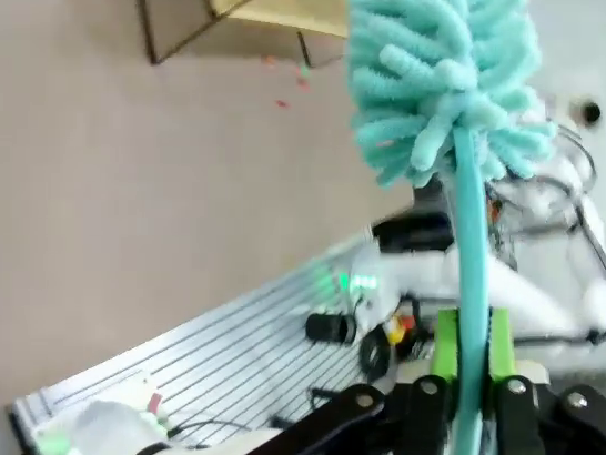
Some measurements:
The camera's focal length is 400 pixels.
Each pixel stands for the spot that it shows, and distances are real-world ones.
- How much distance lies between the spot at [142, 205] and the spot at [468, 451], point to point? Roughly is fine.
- approximately 55cm
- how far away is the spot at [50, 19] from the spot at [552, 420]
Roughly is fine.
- approximately 67cm
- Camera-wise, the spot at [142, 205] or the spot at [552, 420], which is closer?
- the spot at [552, 420]
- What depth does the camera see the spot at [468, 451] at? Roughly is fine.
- approximately 11cm
